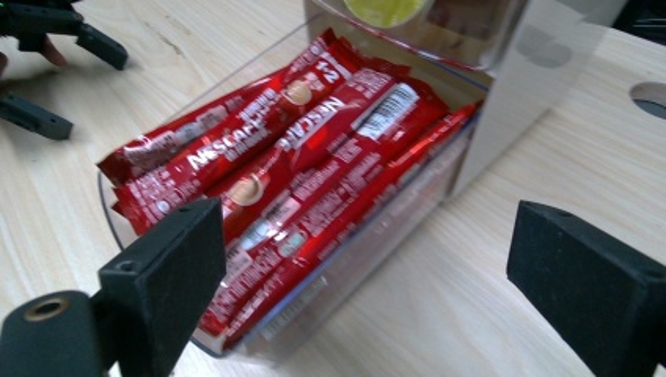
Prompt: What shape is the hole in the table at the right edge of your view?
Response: Round

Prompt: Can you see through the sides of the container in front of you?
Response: Yes, the sides of the container are see-through.

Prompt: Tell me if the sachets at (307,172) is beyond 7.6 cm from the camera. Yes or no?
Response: yes

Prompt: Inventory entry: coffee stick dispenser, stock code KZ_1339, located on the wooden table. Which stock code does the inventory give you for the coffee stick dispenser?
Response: The stock code for the coffee stick dispenser is KZ_1339.

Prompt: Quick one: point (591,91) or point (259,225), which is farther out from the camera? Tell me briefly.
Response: Probably point (591,91).

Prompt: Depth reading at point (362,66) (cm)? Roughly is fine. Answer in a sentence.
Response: The depth is 19 cm.

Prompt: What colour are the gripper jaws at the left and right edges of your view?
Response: The gripper jaws are black.

